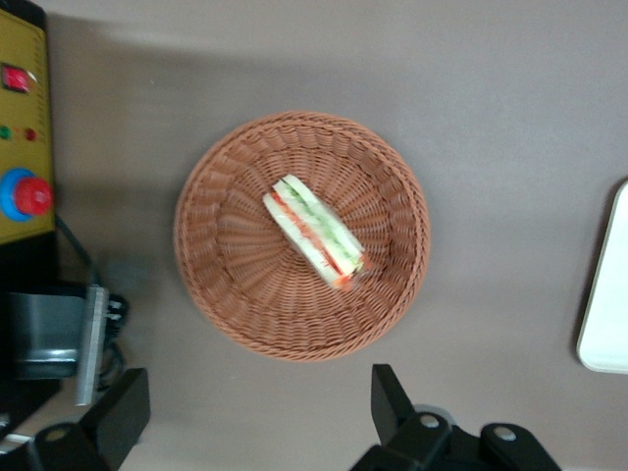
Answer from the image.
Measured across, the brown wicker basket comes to 0.289 metres.
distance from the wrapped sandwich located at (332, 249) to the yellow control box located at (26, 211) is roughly 0.334 metres
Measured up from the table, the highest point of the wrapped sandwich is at 0.135 metres.
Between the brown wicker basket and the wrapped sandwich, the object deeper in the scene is the brown wicker basket.
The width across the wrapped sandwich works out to 0.053 metres.
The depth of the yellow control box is 0.410 metres.
